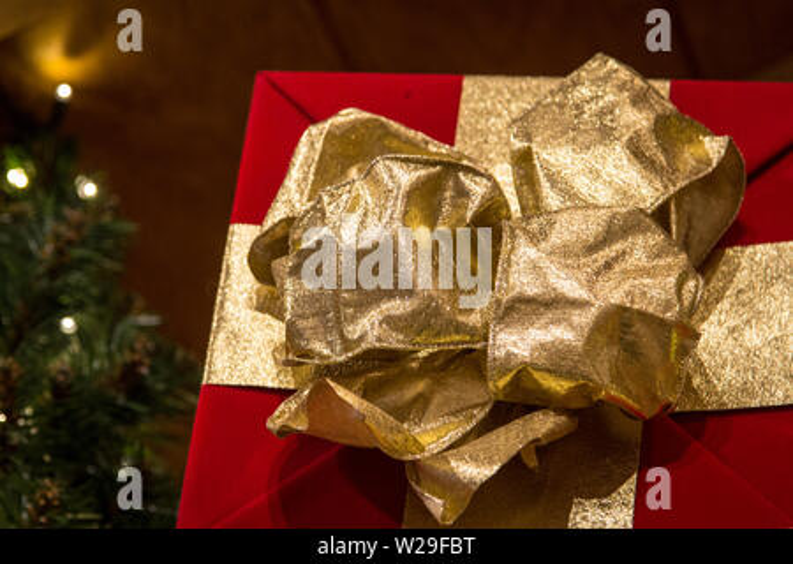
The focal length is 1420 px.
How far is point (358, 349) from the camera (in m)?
0.459
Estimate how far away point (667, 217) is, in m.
0.485
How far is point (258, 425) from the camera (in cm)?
50.9
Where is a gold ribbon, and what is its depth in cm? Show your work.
Position in the image: (545, 295)
Edge pixels: (277, 383), (742, 164)
Apparent size = sqrt((742 - 277)^2 + (383 - 164)^2) = 514 px
True size ≈ 17.0 cm
Distance from the camera = focal length * true size / apparent size = 1420 * 17.0 / 514 = 47.0 cm
